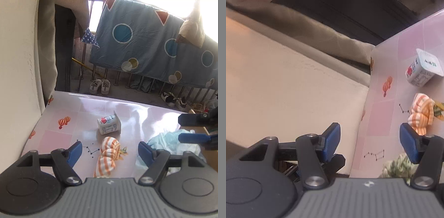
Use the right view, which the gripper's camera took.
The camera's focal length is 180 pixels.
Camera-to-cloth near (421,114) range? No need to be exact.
Roughly 32cm from the viewpoint.
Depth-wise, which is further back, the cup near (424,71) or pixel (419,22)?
Pixel (419,22) sits farther back.
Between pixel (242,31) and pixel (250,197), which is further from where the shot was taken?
Pixel (242,31) is more distant.
